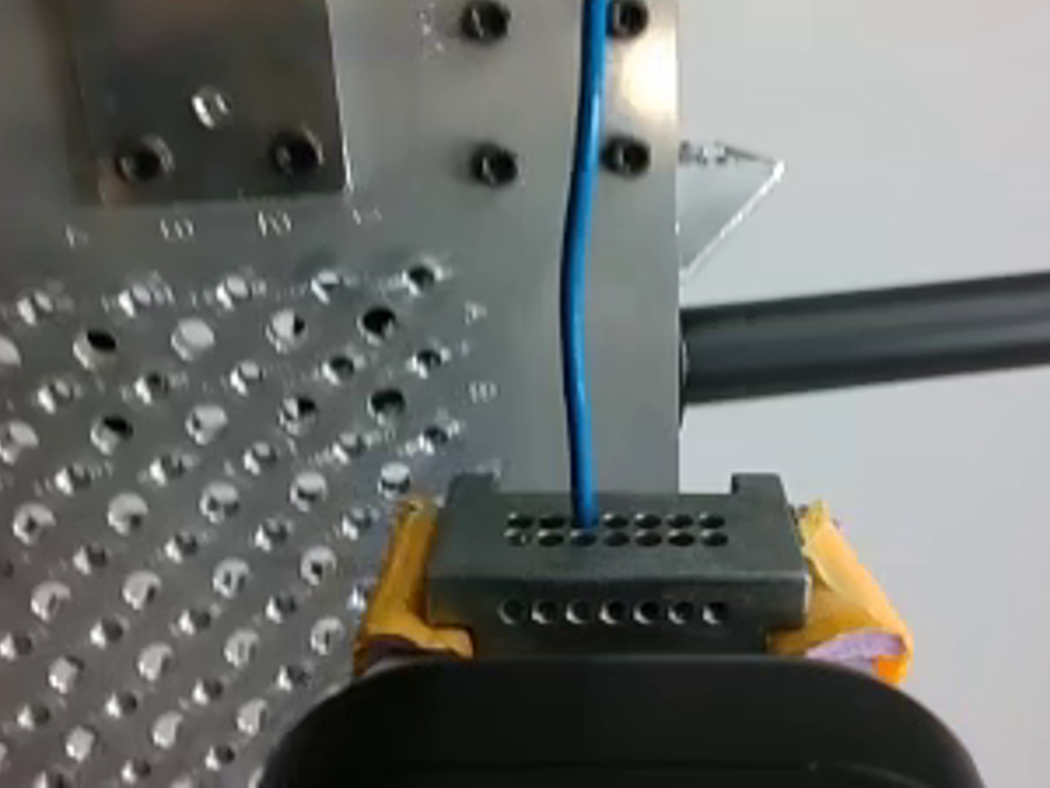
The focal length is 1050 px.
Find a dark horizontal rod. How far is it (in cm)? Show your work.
Location: (1009, 320)
Edges: (1004, 276), (1014, 367)
Apparent span = sqrt((1014 - 1004)**2 + (367 - 276)**2) = 92 px
Physical span ~ 2.8 cm
Depth = focal length * physical span / apparent span = 1050 * 2.8 / 92 = 32.0 cm
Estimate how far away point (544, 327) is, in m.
0.25
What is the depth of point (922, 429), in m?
0.32
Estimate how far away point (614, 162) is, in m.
0.24
